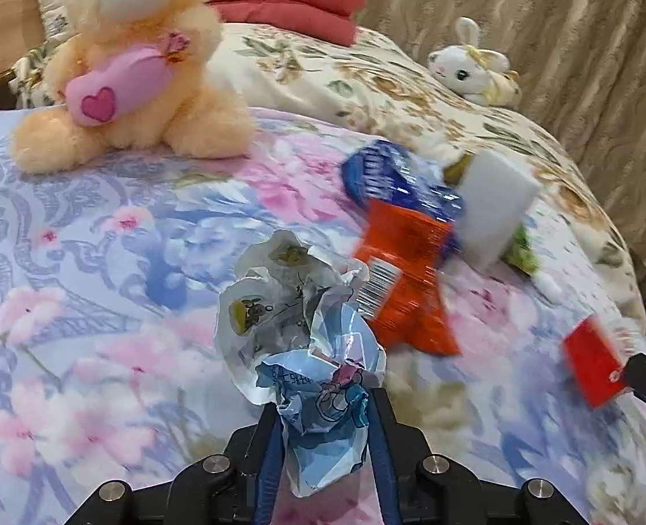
Prompt: Distance of the teddy bear located at <135, 47> from the lens? [centimeters] Answer in JSON.
Response: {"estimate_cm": 18.0}

Prompt: does the carton located at <592, 363> exceed 13 centimeters in distance from the camera
Answer in JSON.
Response: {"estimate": true}

Prompt: Give me the depth of the point at <266, 28>. [centimeters] Answer in JSON.
Response: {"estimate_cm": 58.0}

Prompt: Distance of the point at <79, 60> from the lens? [centimeters] Answer in JSON.
Response: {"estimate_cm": 18.2}

Prompt: Estimate how far the point at <326, 217> lies from the carton located at <592, 363> in the physical scene. [centimeters] Answer in JSON.
Response: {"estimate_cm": 19.6}

